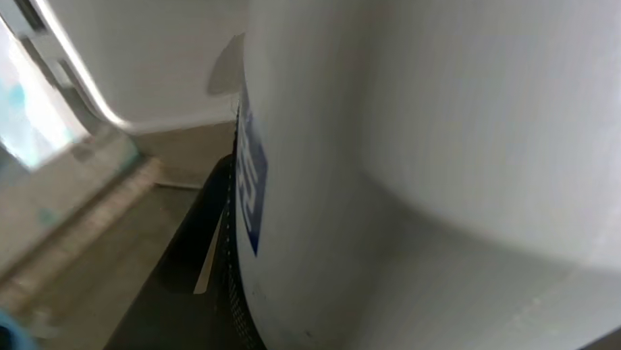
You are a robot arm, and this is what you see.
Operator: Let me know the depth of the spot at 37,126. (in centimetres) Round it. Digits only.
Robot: 32
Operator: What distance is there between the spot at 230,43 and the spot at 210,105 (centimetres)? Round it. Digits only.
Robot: 5
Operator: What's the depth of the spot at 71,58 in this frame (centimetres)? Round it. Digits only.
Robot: 30
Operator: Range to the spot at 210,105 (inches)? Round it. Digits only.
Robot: 12
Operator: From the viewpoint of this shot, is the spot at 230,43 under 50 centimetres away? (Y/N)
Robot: Y.
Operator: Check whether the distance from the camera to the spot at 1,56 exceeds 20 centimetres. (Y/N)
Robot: Y.
